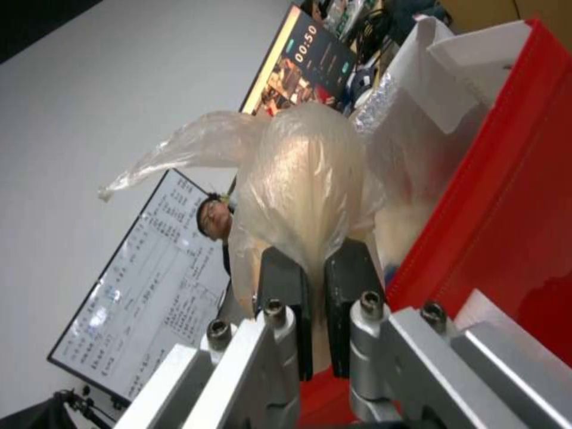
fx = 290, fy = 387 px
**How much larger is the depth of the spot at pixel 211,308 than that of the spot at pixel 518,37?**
2.26 meters

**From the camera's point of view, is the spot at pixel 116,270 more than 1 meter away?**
yes

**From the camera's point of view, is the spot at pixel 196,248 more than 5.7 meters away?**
no

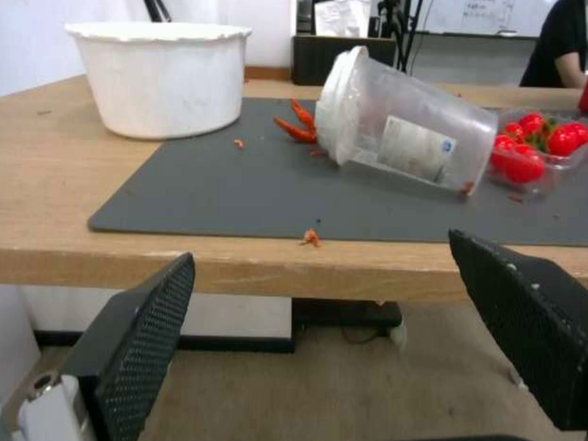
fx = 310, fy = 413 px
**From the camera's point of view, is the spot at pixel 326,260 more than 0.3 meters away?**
no

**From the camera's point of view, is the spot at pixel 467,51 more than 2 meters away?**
yes

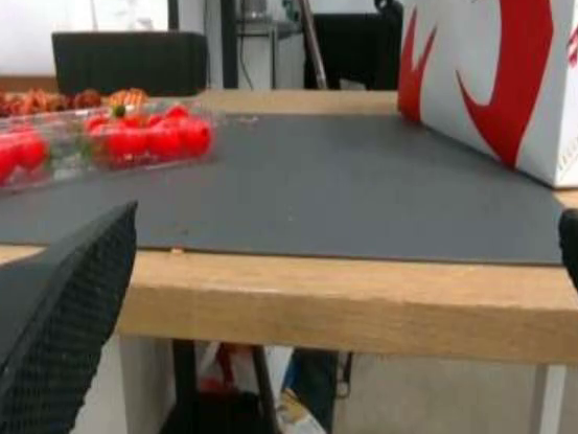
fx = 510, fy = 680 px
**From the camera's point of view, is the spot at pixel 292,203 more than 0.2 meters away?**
yes

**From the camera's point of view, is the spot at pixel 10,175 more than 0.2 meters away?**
yes

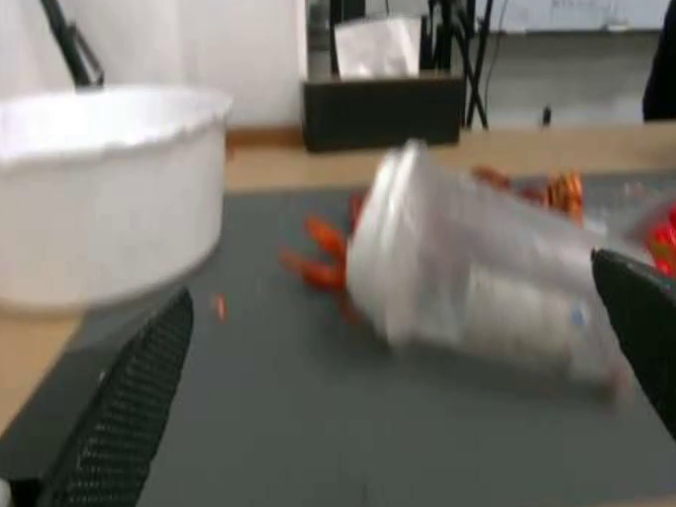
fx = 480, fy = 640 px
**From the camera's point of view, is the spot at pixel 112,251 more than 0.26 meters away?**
yes

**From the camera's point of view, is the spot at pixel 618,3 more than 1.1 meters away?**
yes

